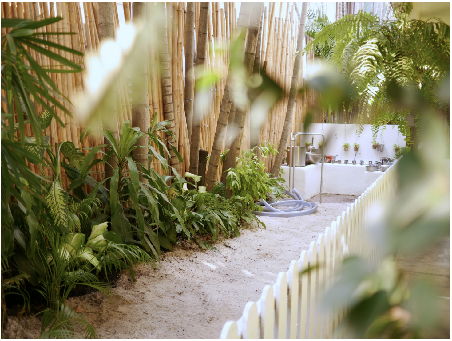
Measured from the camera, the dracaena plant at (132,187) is 4.69 meters away.
